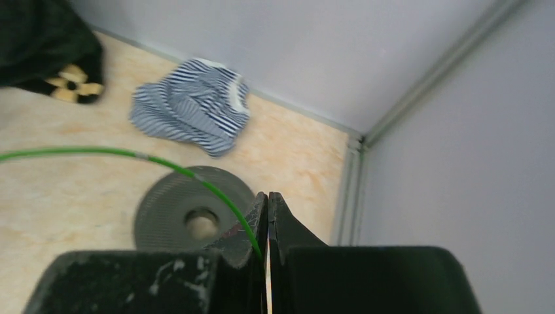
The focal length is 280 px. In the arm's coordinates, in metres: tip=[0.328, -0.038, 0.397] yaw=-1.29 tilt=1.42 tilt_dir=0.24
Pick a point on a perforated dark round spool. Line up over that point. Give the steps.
Perforated dark round spool: at (178, 195)
Spot straight below the gripper: (208, 288)
Gap right in the image ~ -0.069 m
Gap up in the image ~ 0.127 m
Image right, in the arm's axes = (cos(yaw), sin(yaw)) = (cos(-1.29), sin(-1.29)) = (0.277, -0.961)
Image up, in the arm's axes = (-sin(yaw), cos(yaw)) = (0.961, 0.277)
Move = gap right * image right + gap up * image up = -0.069 * (0.277, -0.961) + 0.127 * (0.961, 0.277) = (0.103, 0.101) m
Goal = tip + move = (0.328, -0.038) + (0.103, 0.101) = (0.431, 0.063) m
Length of the move = sqrt(0.103**2 + 0.101**2) = 0.144 m
Already lined up (within 0.02 m)? 0.144 >= 0.02, so no
